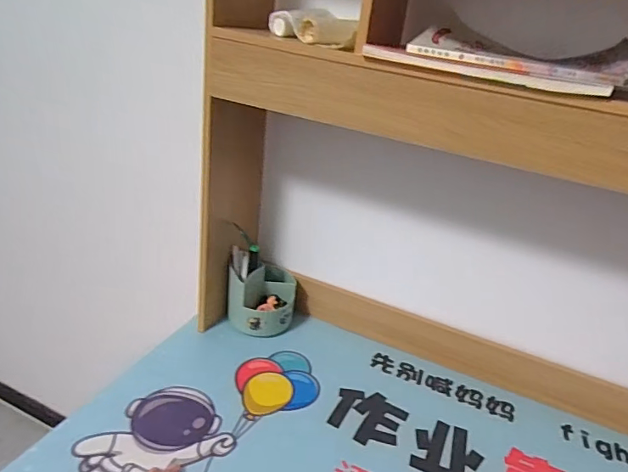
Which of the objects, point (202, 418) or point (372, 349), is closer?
point (202, 418)

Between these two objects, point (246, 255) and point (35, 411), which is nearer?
point (246, 255)

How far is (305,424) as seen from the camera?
694 mm

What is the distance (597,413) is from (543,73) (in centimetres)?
61.5

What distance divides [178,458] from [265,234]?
0.421m

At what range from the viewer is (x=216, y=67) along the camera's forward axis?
2.102ft

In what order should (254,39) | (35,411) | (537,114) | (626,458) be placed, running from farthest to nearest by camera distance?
(35,411)
(626,458)
(254,39)
(537,114)

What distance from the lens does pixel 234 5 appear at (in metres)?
0.646

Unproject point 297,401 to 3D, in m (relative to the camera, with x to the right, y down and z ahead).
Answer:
(-0.025, 0.254, 0.729)

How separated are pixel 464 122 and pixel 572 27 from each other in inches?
10.16

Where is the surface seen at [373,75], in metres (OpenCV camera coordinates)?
(0.070, -0.187, 0.558)

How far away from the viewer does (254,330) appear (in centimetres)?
83.1

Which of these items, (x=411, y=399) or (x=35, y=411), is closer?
(x=411, y=399)

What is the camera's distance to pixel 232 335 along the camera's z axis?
2.791 feet

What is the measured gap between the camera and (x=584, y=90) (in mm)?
481

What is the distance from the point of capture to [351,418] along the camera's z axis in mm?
712

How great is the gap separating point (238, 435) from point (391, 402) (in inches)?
9.59

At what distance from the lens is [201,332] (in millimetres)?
846

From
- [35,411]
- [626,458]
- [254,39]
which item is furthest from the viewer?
[35,411]

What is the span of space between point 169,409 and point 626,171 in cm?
64.6

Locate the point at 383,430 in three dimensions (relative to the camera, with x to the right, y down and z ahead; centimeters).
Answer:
(10.1, 28.5, 69.9)

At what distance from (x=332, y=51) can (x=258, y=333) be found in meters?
0.486

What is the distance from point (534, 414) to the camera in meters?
0.767
